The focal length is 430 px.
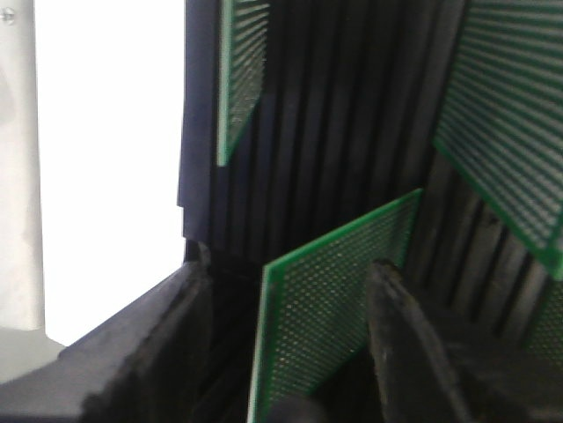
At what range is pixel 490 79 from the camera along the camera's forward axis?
11.0cm

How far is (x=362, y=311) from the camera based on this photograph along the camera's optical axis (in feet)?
0.50

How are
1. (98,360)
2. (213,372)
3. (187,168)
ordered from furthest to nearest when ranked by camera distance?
(187,168), (213,372), (98,360)

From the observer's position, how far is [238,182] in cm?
18.1

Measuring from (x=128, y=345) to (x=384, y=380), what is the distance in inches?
2.40

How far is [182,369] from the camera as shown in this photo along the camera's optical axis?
0.10 metres

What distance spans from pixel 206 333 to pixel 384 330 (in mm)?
47

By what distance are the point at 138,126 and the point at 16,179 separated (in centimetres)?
9.0

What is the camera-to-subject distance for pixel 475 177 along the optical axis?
11.1cm

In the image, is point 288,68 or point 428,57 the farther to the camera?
point 288,68

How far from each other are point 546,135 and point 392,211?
6.1 centimetres

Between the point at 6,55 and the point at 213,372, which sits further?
the point at 6,55

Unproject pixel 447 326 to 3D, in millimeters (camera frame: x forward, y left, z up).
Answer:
(83, -32, -26)

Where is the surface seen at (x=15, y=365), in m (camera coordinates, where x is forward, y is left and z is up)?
(0.287, 0.176, -0.114)

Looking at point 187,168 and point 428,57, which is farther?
point 187,168

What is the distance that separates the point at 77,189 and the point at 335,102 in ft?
0.58

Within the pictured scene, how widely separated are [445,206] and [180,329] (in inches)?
3.87

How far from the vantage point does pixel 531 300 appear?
0.15 m

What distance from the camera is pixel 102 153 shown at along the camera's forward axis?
242 millimetres

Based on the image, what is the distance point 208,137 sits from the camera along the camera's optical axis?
0.18 metres

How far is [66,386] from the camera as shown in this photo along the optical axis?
62mm

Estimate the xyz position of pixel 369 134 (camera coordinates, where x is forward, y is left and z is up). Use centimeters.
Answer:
(15.1, -3.1, 2.0)

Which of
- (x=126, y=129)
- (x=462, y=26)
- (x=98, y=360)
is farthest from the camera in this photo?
(x=126, y=129)
